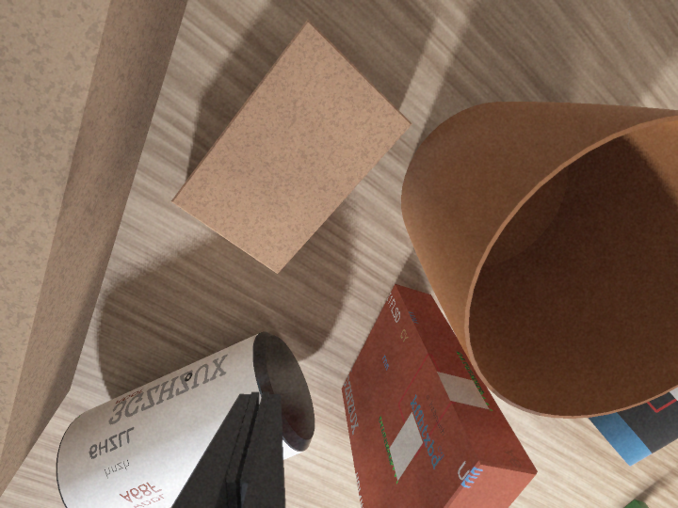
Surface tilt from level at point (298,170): 0°
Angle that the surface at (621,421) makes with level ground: 45°
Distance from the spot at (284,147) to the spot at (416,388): 121 millimetres
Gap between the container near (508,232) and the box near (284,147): 16 millimetres
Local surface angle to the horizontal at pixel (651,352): 88°
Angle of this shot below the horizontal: 63°
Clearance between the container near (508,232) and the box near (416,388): 14 millimetres
